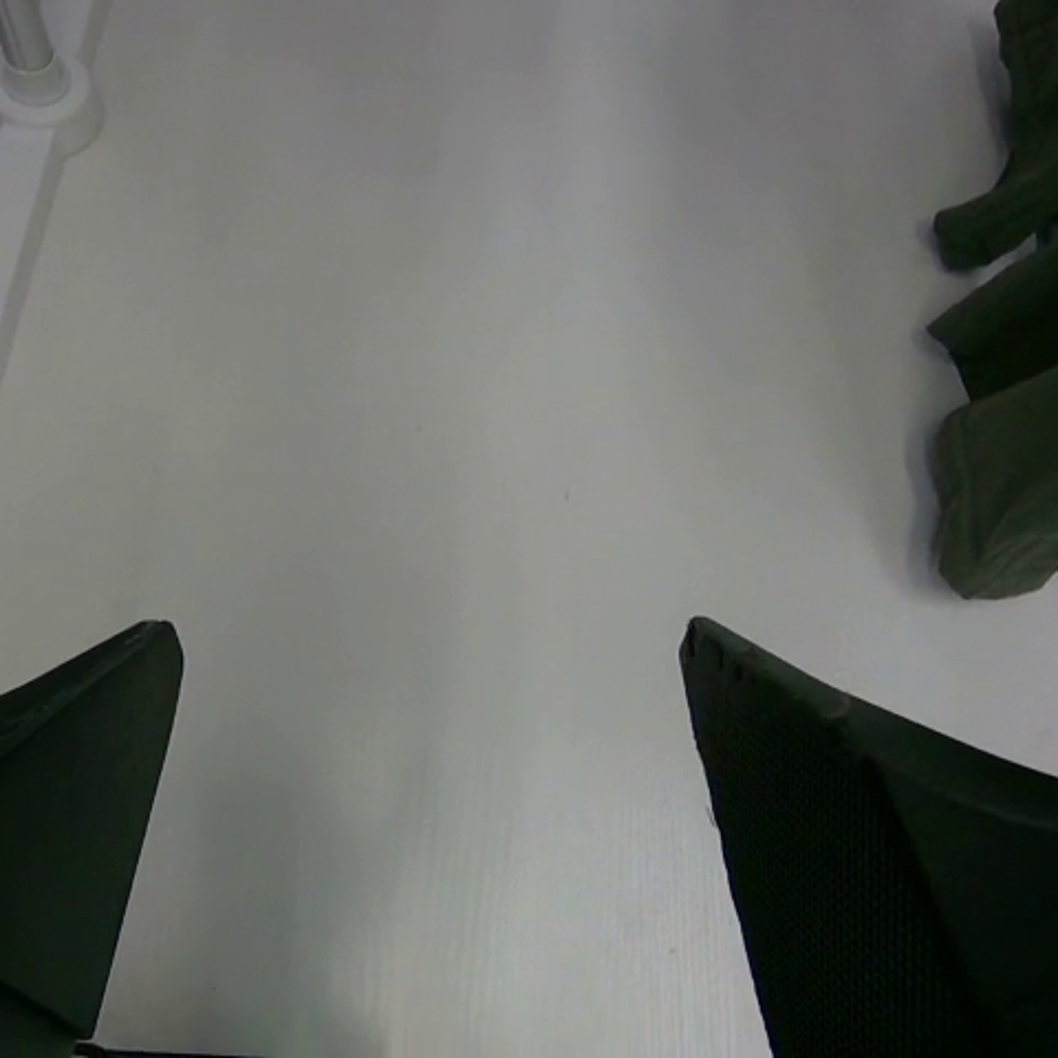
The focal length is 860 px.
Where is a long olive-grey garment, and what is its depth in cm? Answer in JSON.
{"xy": [1019, 461], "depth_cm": 40.9}
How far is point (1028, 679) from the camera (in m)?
0.460
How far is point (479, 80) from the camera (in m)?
0.537
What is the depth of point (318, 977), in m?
0.379
